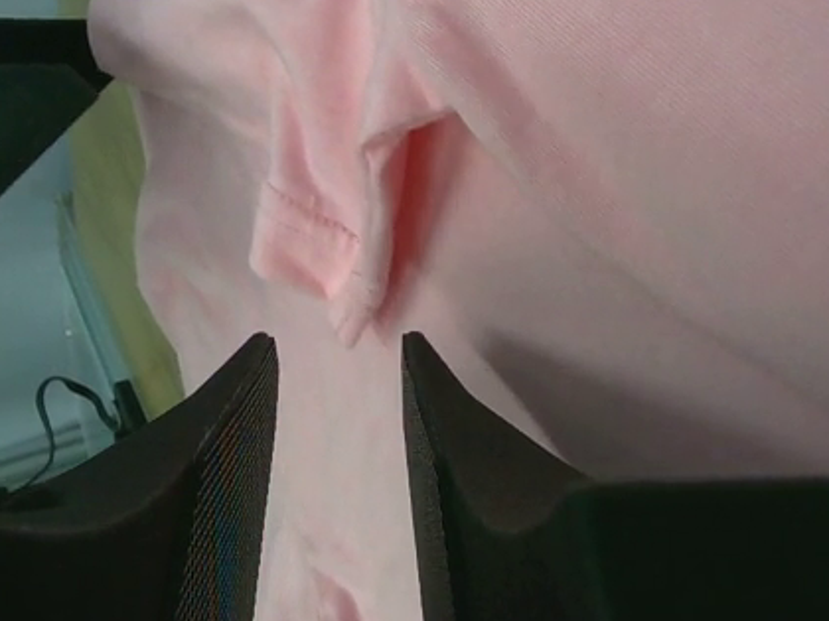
In the gripper's forward direction, the gap from the tips to the pink cloth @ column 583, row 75 measures 9 millimetres.
Measured left/right from the fingertips, the pink cloth sits 37 millimetres right.
